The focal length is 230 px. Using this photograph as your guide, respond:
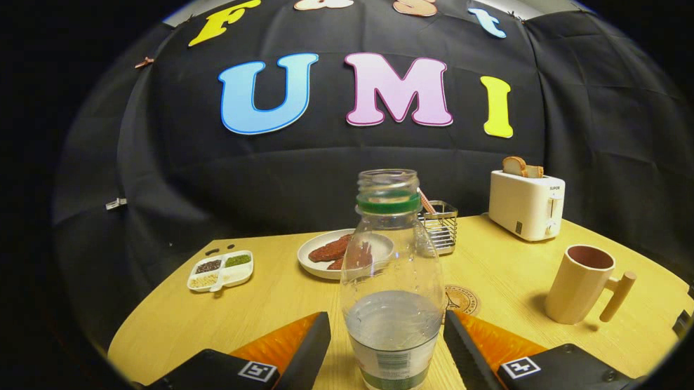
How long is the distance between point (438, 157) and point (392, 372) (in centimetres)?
67.8

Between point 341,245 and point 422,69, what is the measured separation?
0.669m

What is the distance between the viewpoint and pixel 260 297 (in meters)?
0.327

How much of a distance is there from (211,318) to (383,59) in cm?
85.0

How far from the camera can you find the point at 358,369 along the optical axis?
0.539 ft

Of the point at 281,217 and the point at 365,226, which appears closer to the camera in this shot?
the point at 365,226

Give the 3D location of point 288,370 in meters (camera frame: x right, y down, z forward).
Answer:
(-0.031, 0.083, 0.068)

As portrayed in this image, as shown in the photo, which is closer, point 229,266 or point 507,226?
point 229,266

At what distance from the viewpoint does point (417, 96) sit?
637 millimetres

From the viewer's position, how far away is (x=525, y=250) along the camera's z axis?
36.5cm

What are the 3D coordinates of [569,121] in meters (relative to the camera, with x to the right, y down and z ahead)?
(0.999, -0.465, 0.640)

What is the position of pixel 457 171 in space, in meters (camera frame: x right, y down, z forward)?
(0.351, -0.096, 0.682)

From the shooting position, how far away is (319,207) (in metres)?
0.656

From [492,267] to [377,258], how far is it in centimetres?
35.0

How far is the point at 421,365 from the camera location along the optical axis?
0.103 m

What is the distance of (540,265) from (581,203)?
0.791 metres

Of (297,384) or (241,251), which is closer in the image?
(297,384)

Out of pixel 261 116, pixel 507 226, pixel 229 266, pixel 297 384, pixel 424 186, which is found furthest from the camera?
pixel 424 186

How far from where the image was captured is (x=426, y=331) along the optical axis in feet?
0.317

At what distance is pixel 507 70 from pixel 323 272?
3.668 ft

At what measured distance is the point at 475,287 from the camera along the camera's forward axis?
0.278 meters

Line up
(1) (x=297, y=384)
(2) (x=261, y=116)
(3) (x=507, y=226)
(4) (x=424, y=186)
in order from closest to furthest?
(1) (x=297, y=384) < (3) (x=507, y=226) < (2) (x=261, y=116) < (4) (x=424, y=186)

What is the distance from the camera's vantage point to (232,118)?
0.592 metres
